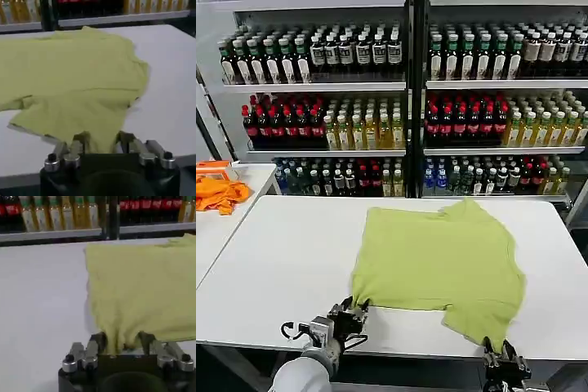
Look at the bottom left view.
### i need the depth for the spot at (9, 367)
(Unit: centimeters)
18.9 centimeters.

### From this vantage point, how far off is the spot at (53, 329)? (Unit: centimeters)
23.3 centimeters.

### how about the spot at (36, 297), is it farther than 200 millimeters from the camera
Yes.

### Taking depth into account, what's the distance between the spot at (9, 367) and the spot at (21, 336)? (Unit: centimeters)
4.2 centimeters.

